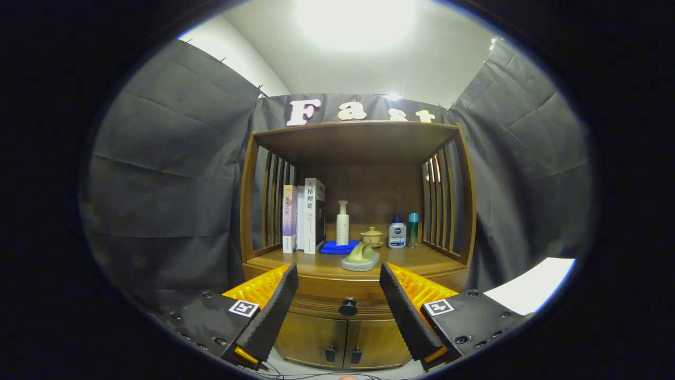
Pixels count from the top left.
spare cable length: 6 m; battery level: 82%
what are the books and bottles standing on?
a wooden cabinet shelf
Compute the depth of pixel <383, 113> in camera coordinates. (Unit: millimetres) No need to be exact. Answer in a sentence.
The camera is 1412 millimeters from pixel <383, 113>.
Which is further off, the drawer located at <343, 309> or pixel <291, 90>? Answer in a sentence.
Pixel <291, 90>, it's more distant.
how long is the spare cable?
the spare cable is 6 m long.
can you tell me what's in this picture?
a fisheye view of a wooden cabinet holding books, bottles and a small lidded pot, with two black and orange gripper jaws in front and dark curtains around it.
